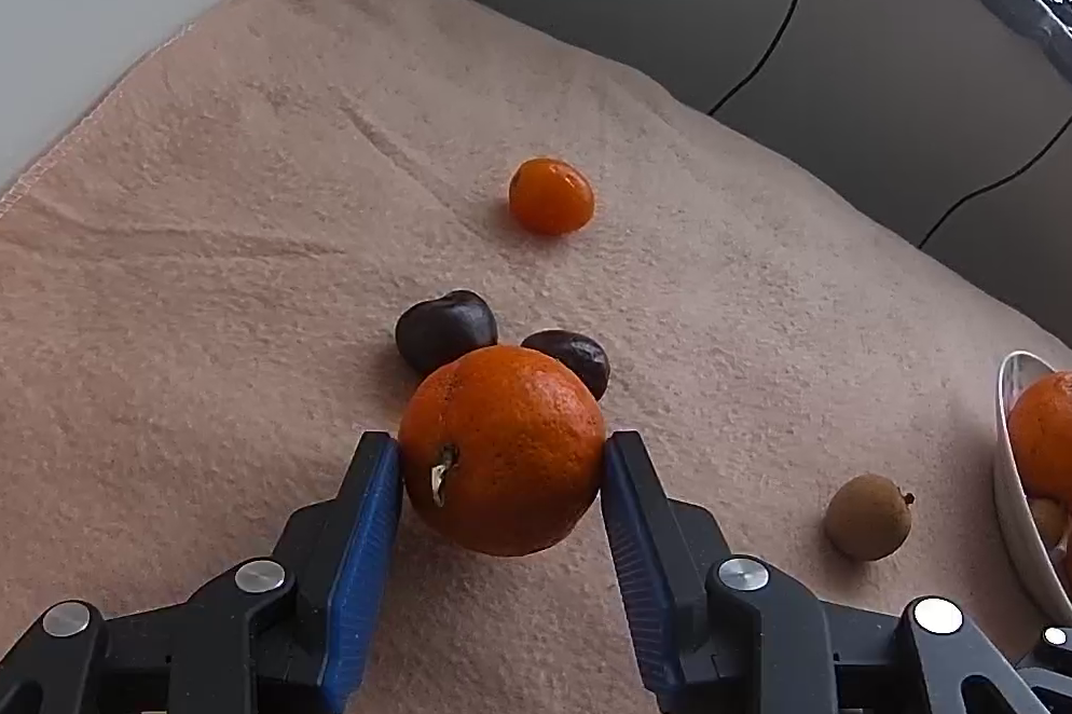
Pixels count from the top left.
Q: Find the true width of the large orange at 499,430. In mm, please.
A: 37 millimeters
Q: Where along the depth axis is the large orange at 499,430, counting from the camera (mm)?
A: 113 millimeters
